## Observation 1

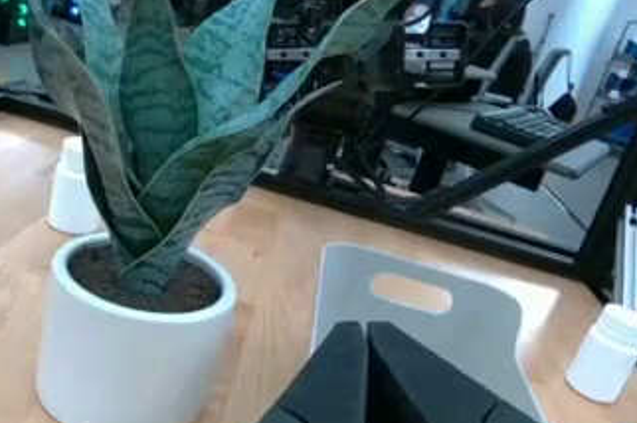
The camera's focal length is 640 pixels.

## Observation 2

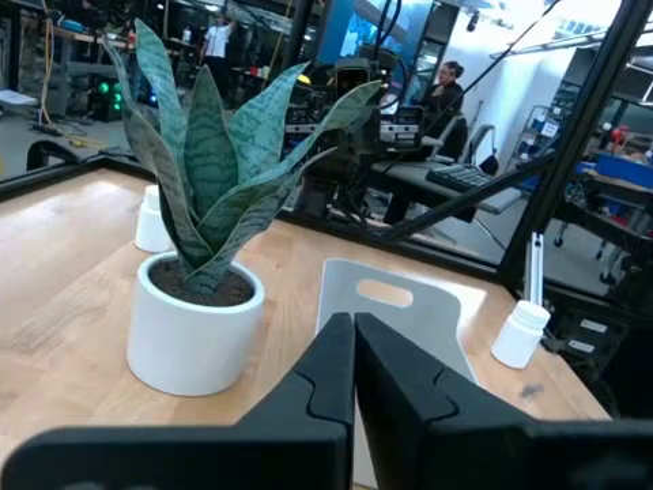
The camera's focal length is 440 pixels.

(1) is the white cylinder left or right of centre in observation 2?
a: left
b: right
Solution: b
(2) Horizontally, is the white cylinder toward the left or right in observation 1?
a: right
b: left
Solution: a
